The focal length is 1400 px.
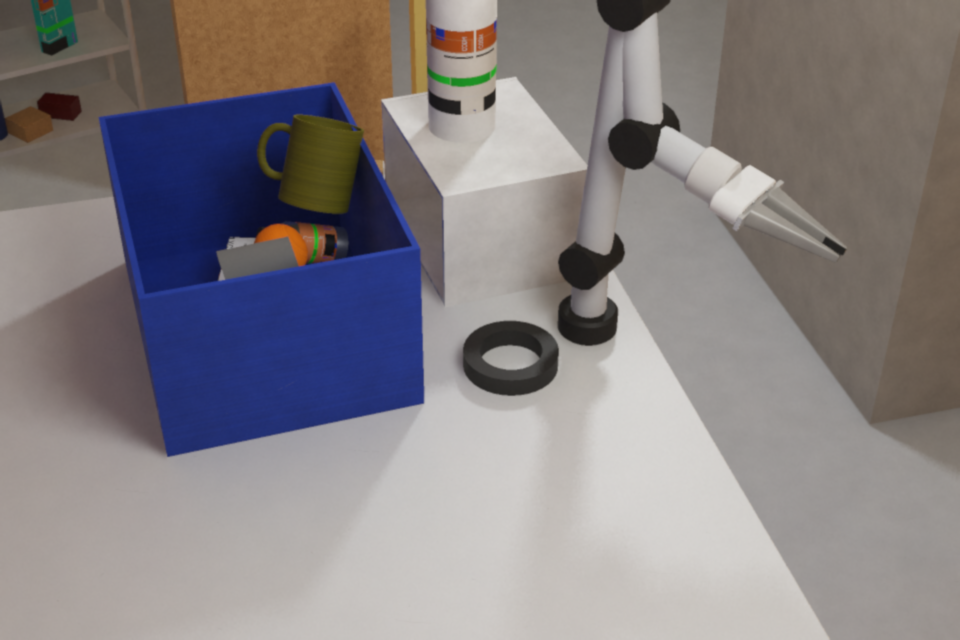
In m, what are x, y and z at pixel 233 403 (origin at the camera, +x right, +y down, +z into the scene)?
(-0.273, 0.093, 1.551)

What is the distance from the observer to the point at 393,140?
1.919 metres

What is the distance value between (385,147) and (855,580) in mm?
1151

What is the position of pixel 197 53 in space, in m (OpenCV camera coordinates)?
(-0.630, -0.594, 3.117)

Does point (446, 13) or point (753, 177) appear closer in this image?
point (753, 177)

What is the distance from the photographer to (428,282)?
1.834m

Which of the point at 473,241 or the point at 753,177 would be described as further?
the point at 473,241

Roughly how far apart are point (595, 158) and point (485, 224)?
0.210 metres

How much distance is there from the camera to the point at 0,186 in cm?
343.3

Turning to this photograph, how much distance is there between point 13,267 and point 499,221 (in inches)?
25.87

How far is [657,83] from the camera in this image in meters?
1.500

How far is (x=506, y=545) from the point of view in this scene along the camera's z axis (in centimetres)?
146.0

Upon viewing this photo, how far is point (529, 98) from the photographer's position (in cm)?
188.8

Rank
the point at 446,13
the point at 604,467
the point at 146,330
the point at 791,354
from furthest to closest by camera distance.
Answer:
1. the point at 791,354
2. the point at 446,13
3. the point at 604,467
4. the point at 146,330

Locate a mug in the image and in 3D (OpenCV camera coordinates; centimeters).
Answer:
(315, 162), at (-19.5, -18.6, 165.5)

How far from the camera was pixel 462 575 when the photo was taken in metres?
1.427

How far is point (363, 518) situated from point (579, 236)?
0.427 meters

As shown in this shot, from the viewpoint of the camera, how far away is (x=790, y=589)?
141.3 centimetres
